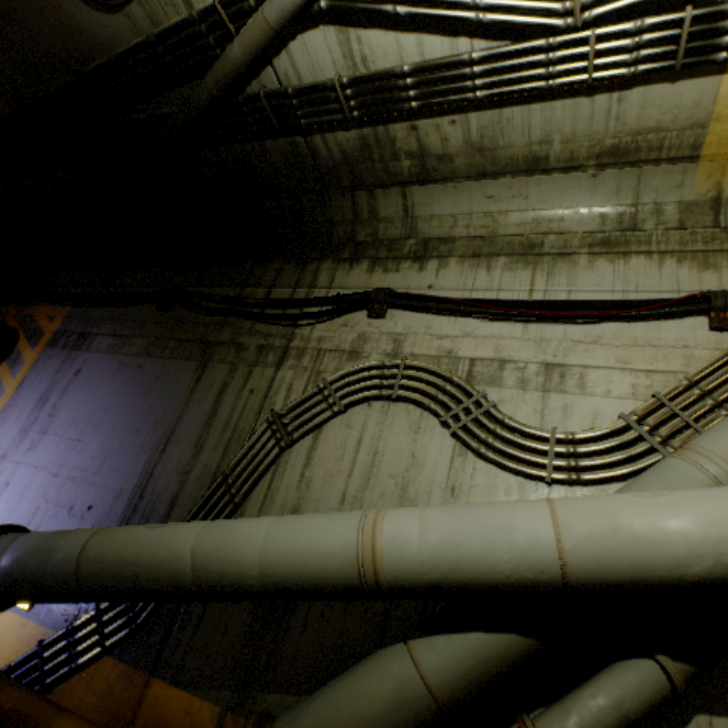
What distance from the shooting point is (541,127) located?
457 cm

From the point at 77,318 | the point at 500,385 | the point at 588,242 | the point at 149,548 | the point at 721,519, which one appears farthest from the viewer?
the point at 77,318

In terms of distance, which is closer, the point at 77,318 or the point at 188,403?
the point at 188,403

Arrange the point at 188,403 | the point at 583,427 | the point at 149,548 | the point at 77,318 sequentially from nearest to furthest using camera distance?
the point at 149,548 < the point at 583,427 < the point at 188,403 < the point at 77,318

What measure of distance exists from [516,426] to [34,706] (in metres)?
3.80

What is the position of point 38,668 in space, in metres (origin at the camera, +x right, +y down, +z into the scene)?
(-2.83, 2.65, 4.09)

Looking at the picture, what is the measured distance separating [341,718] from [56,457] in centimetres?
451

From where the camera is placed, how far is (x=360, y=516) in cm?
283

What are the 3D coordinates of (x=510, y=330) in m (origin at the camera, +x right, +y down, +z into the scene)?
(1.37, -0.31, 4.58)

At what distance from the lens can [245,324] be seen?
572 centimetres

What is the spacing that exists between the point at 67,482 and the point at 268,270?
3358 mm

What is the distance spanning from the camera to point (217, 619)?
12.9 feet

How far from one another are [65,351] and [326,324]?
3.86 metres

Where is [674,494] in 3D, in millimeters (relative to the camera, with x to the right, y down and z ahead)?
(1540, 651, 2447)

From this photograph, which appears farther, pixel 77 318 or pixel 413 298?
pixel 77 318

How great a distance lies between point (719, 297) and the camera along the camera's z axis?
4027 millimetres

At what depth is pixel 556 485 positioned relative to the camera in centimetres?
372

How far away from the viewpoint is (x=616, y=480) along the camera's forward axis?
358 centimetres

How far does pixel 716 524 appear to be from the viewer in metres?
2.25

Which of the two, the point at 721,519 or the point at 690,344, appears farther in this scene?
the point at 690,344

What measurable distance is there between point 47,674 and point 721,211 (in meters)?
7.23

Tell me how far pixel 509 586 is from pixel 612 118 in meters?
4.04

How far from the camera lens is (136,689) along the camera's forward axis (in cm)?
380
